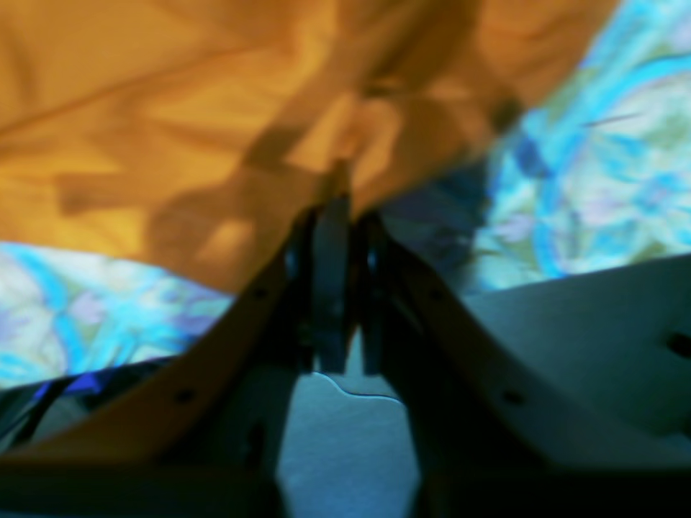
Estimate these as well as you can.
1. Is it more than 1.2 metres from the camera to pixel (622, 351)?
no
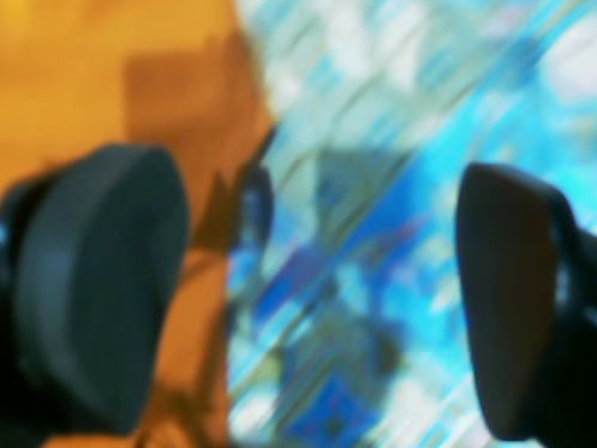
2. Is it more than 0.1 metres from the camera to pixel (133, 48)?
yes
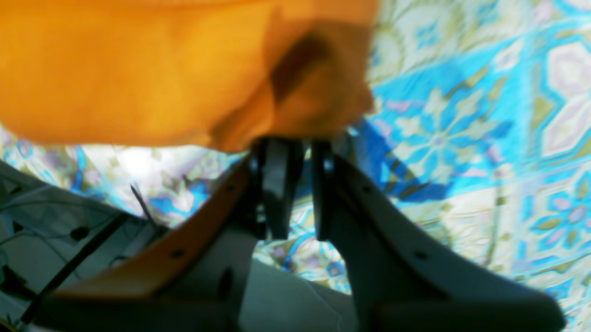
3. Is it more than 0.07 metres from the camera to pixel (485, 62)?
yes
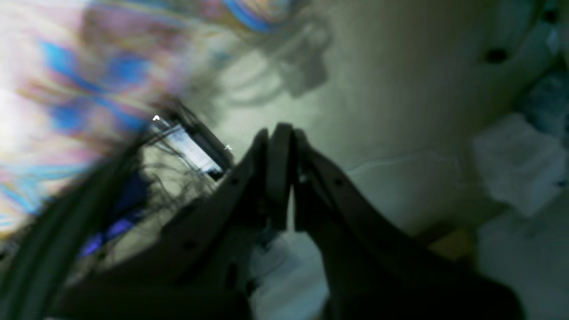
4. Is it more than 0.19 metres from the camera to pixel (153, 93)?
no
